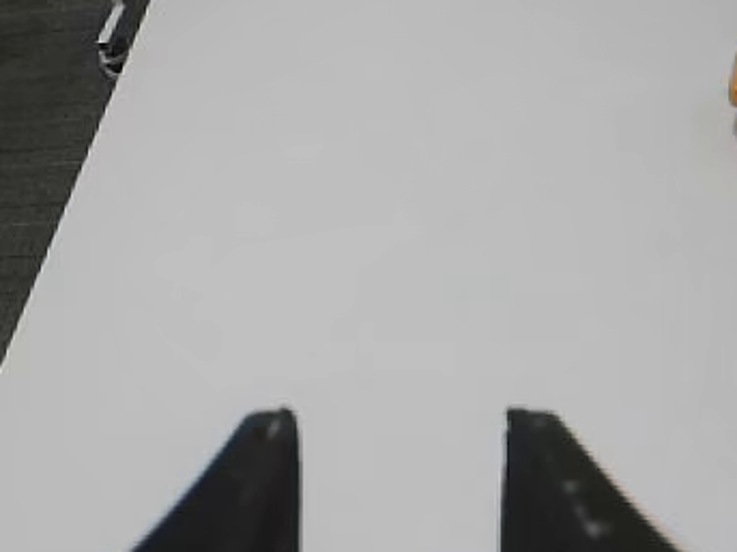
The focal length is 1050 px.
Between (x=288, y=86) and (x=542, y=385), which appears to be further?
(x=288, y=86)

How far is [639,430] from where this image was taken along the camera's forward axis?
1.136 feet

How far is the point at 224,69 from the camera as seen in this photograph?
49.1 cm

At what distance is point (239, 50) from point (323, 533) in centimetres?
24.6

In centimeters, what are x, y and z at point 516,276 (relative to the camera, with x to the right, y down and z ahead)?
(5.5, 0.0, 39.0)

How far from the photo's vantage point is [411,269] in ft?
1.315

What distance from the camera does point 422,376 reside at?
37.3cm

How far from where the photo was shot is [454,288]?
39.2 centimetres

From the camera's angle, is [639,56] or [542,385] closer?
[542,385]

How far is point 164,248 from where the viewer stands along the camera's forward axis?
0.432 m

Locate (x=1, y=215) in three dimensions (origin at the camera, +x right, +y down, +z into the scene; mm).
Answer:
(-524, -87, 1513)

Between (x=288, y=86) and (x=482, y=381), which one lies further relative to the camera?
(x=288, y=86)

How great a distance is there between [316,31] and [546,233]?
16.6cm

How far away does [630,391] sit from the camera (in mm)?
354

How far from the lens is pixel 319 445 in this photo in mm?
371

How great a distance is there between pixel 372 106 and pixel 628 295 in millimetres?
146

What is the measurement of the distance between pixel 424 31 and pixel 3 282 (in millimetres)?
1106

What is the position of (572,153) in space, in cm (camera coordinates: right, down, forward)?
(8.1, -4.9, 41.8)

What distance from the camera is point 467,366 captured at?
14.63 inches

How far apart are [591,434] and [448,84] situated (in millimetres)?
174

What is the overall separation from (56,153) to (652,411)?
136.1 cm
